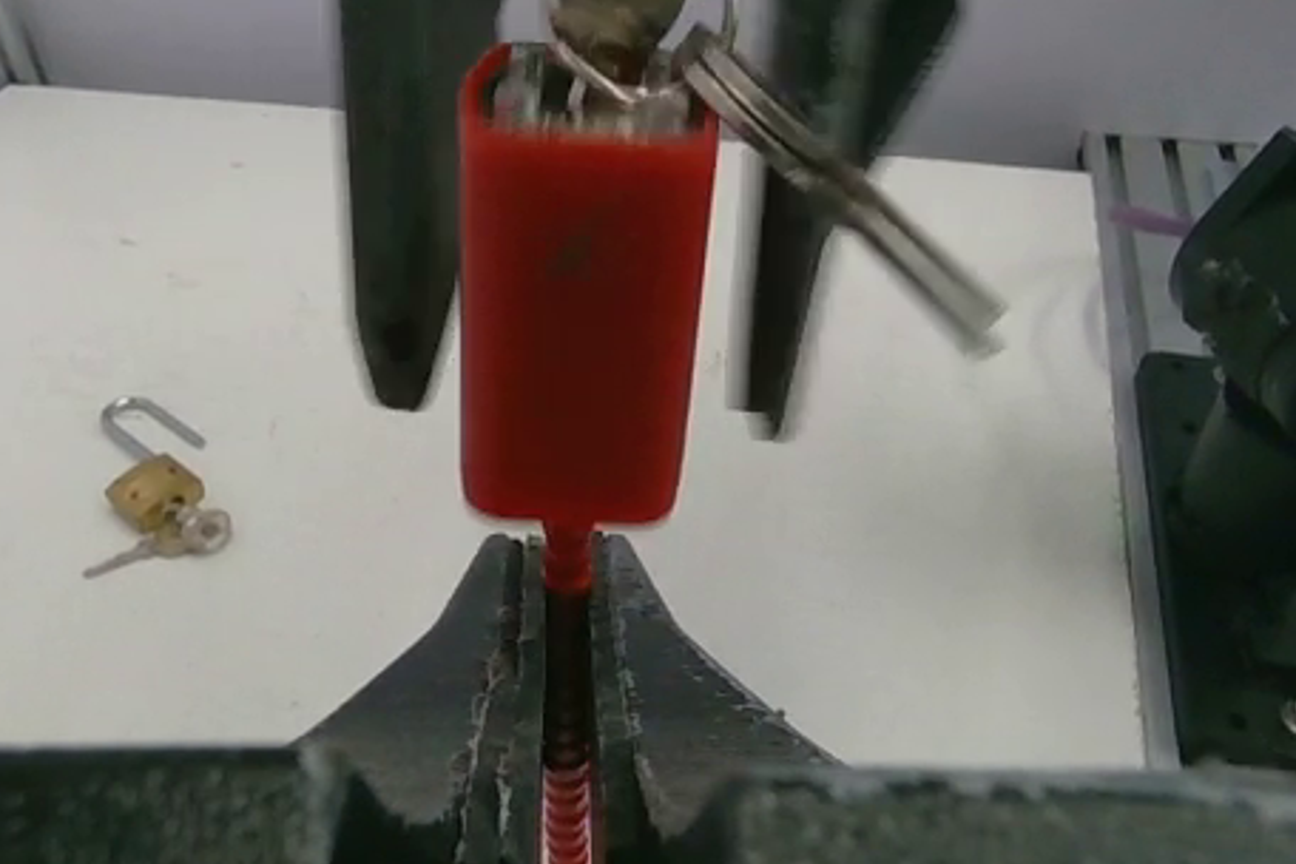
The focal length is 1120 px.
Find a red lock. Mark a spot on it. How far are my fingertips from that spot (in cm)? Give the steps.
Where the fingertips would meet: at (570, 564), depth ≈ 14.9 cm
Red lock: at (584, 217), depth ≈ 7.6 cm
Forward = object depth - fingertip depth = 7.6 - 14.9 = -7.3 cm
Right of the fingertips ≈ 0.1 cm
Down from the fingertips ≈ -3.2 cm
Distance = √(forward² + right² + down²) = √((-7.3)² + 0.1² + (-3.2)²) = 8.0 cm
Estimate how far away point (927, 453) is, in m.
0.451
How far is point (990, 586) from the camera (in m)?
0.399
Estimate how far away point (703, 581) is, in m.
0.409
